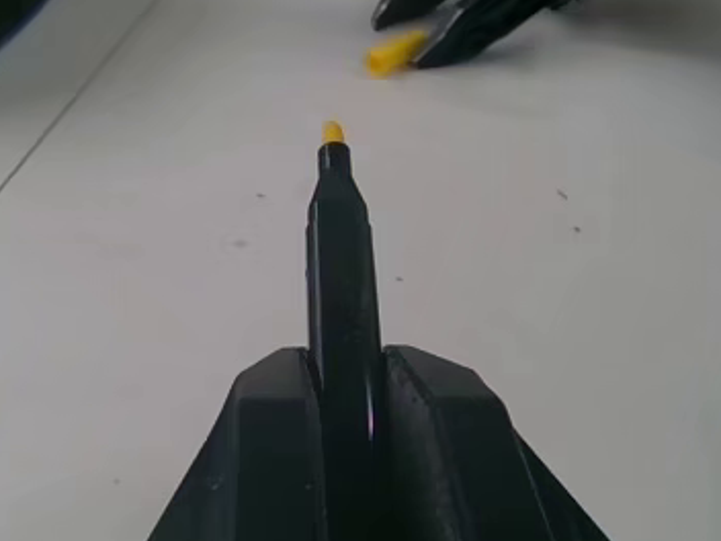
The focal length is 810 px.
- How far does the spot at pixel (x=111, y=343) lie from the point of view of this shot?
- From the lens, the spot at pixel (x=111, y=343) is about 0.266 metres away.
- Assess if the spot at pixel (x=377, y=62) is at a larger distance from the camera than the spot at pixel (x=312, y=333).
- Yep
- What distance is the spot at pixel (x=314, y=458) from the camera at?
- In this image, the depth of the spot at pixel (x=314, y=458) is roughly 0.069 metres.
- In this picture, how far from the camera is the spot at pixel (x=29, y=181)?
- In camera coordinates, the spot at pixel (x=29, y=181) has a depth of 0.325 metres.
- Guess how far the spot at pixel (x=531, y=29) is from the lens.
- The spot at pixel (x=531, y=29) appears at a camera distance of 0.397 metres.
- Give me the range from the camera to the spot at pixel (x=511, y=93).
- The estimated depth of the spot at pixel (x=511, y=93) from the camera is 0.361 metres.
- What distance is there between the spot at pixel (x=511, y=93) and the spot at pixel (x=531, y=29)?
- The spot at pixel (x=511, y=93) and the spot at pixel (x=531, y=29) sit about 0.054 metres from each other.
